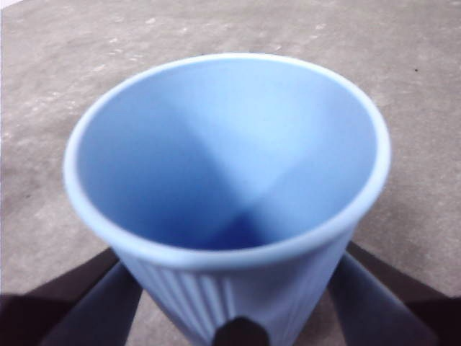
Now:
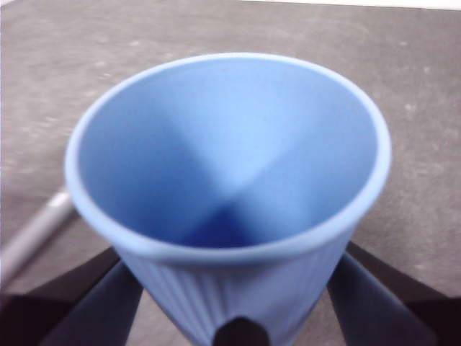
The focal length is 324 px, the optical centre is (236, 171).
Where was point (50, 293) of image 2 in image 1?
on the gripper
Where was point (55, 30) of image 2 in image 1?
[74, 14]
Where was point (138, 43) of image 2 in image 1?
[154, 20]
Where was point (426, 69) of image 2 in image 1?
out of view
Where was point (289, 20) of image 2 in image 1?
out of view
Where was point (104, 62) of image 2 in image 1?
[117, 39]
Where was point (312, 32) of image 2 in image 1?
out of view
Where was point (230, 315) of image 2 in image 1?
moved
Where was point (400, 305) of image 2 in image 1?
on the gripper
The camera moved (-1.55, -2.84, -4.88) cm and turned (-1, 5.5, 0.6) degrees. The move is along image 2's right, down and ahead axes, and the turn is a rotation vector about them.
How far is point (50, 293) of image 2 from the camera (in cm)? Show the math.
In image 1: it moves with the camera, so can't triangulate
Depth ~ 8.0 cm
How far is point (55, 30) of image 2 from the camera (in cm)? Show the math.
In image 1: (74, 14)
Lens distortion: small
With the camera's turn undone = (74, 14) rotated by (1, -5.5, -0.6) degrees = (30, 0)
Parallax in y = 0 - 30 = -30 px
Pixels from centre = 0 - 171 = -171 px
Depth = (focal length * move down - pixels from centre * move ahead) / parallax = (324 * (-2.84) - (-171) * (-4.88)) / (-30) = (-920.16 - 834.48) / (-30) = -1754.64 / (-30) = 58.5 cm
